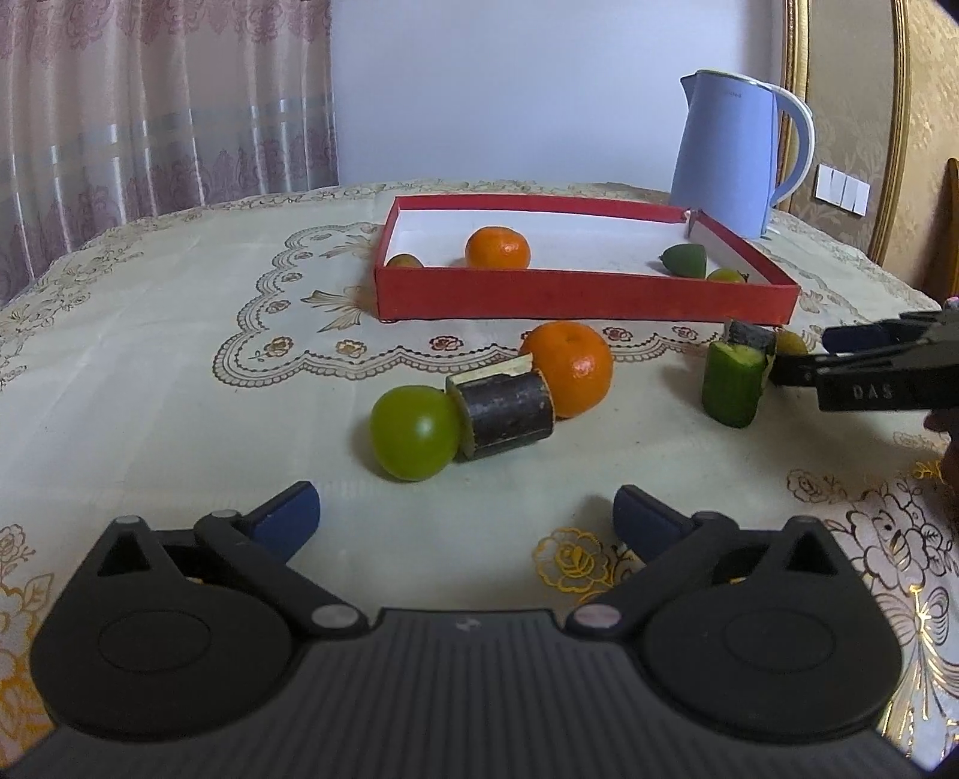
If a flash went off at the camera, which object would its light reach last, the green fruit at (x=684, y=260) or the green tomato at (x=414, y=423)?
the green fruit

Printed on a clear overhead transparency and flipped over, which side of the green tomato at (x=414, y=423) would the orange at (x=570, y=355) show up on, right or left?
left

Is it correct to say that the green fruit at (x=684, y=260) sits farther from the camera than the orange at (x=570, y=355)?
yes

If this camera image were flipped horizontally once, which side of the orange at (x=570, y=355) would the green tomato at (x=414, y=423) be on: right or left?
right

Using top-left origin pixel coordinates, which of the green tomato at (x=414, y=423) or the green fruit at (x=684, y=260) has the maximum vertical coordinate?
the green tomato

